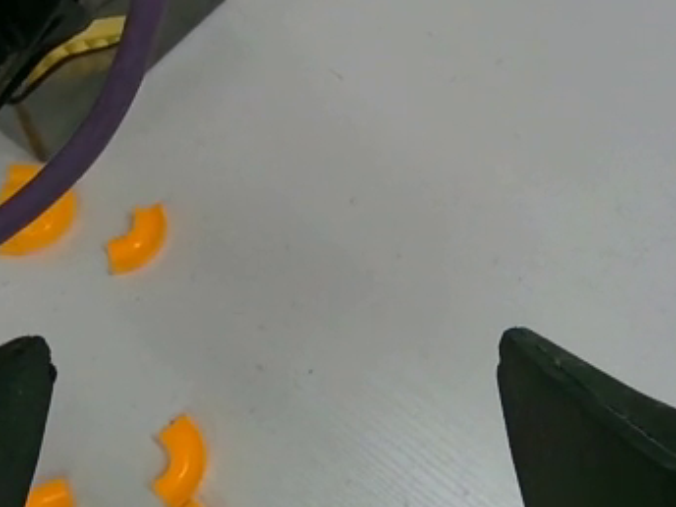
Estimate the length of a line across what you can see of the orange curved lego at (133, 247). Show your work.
Actual size ≈ 4.1 cm
Opposite edges: (112, 273), (164, 211)
Apparent size = √((164 - 112)² + (273 - 211)²) = 81 px
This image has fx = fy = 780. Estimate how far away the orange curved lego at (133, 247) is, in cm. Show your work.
Distance from the camera = focal length · actual size / apparent size = 780 · 4.1 / 81 = 39.5 cm
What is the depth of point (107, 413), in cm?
36.4
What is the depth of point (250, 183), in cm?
41.7
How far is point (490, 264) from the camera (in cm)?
40.7
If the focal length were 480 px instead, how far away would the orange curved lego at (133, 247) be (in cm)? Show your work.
Distance from the camera = focal length · actual size / apparent size = 480 · 4.1 / 81 = 24.3 cm
